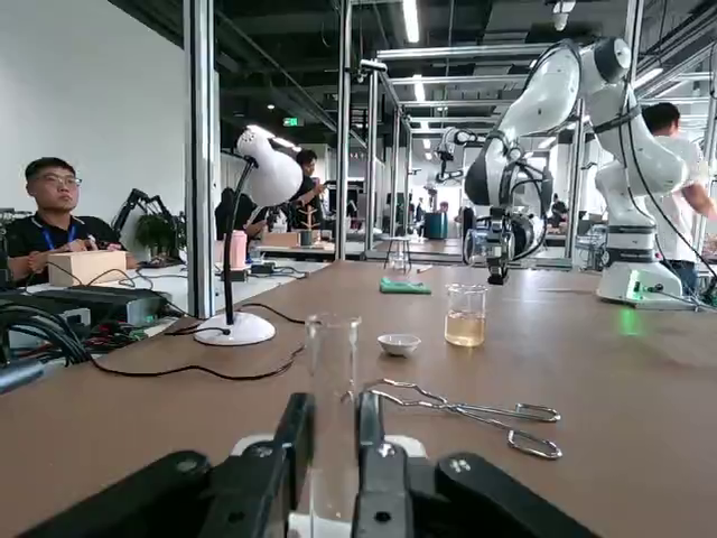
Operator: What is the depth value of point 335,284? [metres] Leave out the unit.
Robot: 1.39
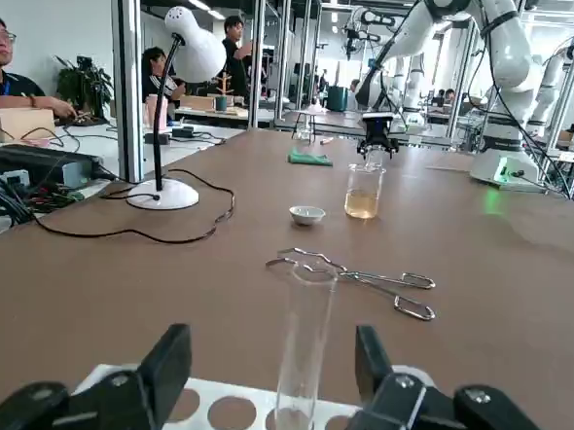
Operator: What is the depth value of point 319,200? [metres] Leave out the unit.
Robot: 0.87
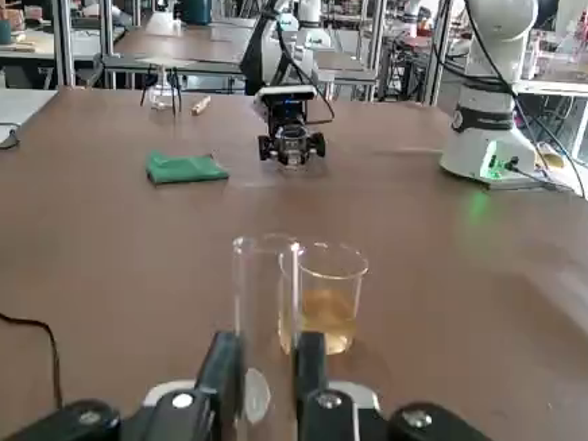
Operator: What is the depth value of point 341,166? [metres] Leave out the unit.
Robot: 1.11
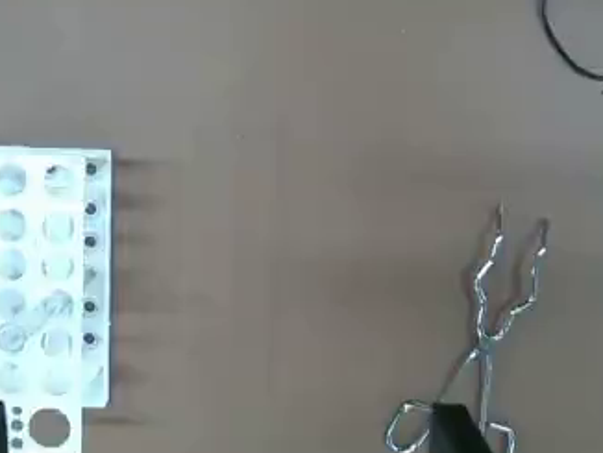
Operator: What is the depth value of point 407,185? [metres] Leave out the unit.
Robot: 0.60
